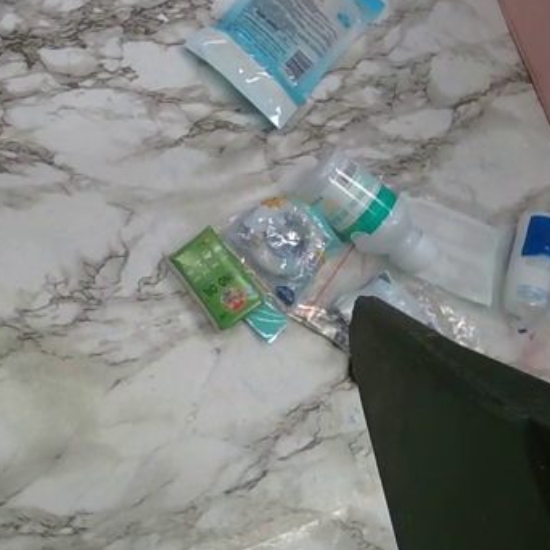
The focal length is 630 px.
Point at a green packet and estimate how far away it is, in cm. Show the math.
Position in the image: (221, 277)
Edges: (189, 241), (243, 318)
Size in the image = √((243 - 189)² + (318 - 241)²) = 94 px
Actual size ≈ 5.8 cm
Distance from the camera = focal length × actual size / size in the image = 630 × 5.8 / 94 = 38.9 cm
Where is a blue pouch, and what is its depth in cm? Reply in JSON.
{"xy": [287, 34], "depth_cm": 48.2}
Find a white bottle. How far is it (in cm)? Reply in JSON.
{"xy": [361, 197], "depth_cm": 42.0}
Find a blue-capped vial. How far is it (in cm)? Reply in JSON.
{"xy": [537, 261], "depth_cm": 46.6}
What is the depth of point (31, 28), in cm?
43.8
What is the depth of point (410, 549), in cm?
10.7
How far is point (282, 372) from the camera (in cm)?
41.1
